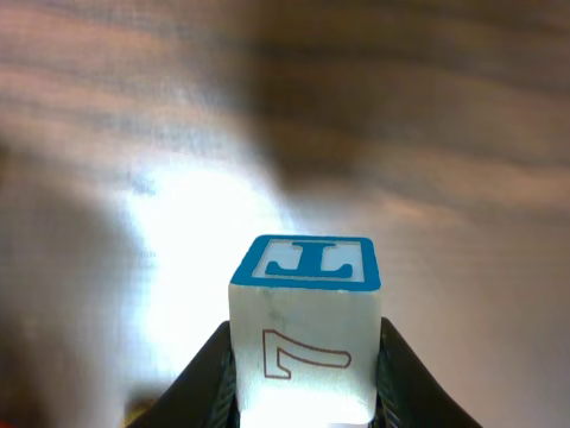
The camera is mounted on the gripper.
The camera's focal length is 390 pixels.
> Is it more than 7cm from the camera to pixel (50, 290)? Format: JSON
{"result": true}
> What's nearer the camera in this picture, pixel (385, 331) or pixel (170, 65)? Format: JSON
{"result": "pixel (385, 331)"}
> Does pixel (131, 251) fall at a range of less than 7.6cm from the camera? Format: JSON
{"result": false}
